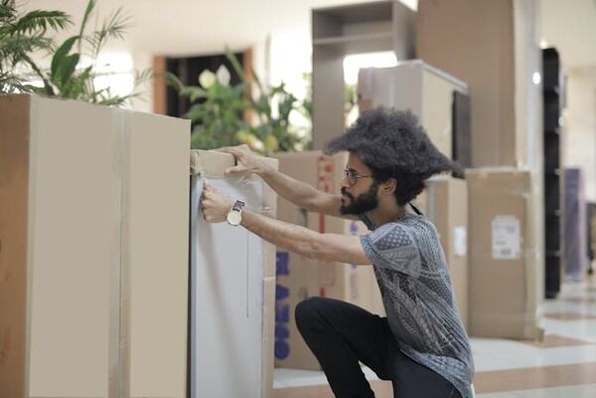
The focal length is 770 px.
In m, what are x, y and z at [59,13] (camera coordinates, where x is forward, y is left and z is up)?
(2.45, 0.76, 0.59)

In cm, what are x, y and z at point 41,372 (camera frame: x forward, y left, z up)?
(148, 50, -33)

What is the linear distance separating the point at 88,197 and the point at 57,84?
1657 mm

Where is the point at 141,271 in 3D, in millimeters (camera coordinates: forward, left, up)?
(1659, 339, -156)

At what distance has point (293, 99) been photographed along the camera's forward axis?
5125mm

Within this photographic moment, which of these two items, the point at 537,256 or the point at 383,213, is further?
the point at 537,256

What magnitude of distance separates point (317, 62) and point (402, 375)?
280 cm

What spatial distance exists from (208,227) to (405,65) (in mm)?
1957

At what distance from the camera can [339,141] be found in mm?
1993

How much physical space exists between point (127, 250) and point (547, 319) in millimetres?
3881

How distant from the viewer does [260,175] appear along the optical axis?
2100 mm

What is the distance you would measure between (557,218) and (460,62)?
2.35 m

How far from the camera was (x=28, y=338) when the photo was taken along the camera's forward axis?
4.82ft

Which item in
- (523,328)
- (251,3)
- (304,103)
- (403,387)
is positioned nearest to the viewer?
(403,387)

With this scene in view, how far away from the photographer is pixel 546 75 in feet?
20.3

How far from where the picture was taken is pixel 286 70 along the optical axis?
970cm

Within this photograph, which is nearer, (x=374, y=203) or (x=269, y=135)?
(x=374, y=203)

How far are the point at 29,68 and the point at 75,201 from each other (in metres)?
1.61

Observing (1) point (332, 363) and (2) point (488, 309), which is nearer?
(1) point (332, 363)

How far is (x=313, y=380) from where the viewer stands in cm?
282

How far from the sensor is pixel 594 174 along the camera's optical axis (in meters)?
11.8

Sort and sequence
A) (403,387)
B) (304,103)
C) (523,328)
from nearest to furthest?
1. (403,387)
2. (523,328)
3. (304,103)

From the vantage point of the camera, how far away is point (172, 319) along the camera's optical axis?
1728mm
